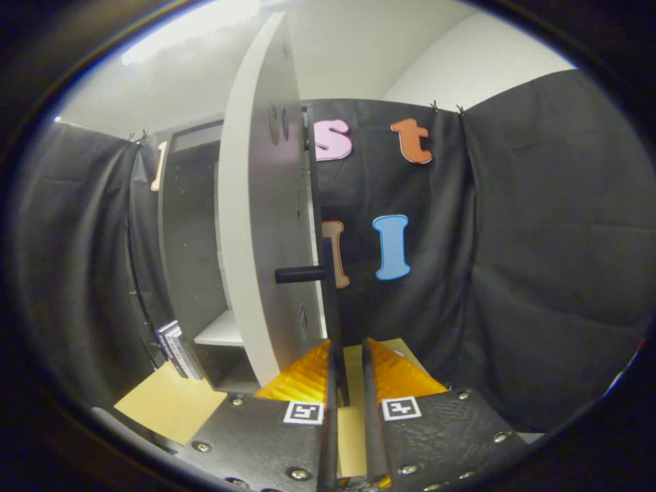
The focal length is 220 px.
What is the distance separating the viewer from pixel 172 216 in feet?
1.508

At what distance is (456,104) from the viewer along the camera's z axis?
0.887 m

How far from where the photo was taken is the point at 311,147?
0.432m

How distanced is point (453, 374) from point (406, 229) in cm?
108.2

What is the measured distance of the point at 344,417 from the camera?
459mm

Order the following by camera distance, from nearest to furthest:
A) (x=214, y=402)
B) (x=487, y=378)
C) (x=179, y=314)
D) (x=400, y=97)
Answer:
(x=179, y=314), (x=214, y=402), (x=487, y=378), (x=400, y=97)

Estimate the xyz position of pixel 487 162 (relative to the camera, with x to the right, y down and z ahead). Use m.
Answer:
(0.724, -0.461, 0.775)

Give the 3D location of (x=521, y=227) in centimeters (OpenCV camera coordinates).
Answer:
(76.0, -9.8, 63.9)

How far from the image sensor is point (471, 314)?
3.040ft

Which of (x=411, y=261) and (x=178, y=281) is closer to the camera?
(x=178, y=281)

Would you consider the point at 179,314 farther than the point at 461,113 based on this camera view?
No

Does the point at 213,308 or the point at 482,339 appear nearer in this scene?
the point at 213,308

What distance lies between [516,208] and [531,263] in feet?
0.868

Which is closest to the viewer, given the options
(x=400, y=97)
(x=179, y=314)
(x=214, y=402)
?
(x=179, y=314)

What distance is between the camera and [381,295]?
93.7 cm

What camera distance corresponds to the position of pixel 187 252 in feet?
1.722

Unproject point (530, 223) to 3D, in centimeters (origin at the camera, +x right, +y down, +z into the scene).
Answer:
(76.9, -11.4, 59.2)

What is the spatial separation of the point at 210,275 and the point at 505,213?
1154mm

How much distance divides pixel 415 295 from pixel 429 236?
12.51 inches

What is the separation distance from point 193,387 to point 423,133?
1.621m

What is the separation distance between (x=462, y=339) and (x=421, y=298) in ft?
1.430

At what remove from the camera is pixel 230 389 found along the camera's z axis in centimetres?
48.7

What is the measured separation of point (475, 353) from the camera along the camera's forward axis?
2.836ft
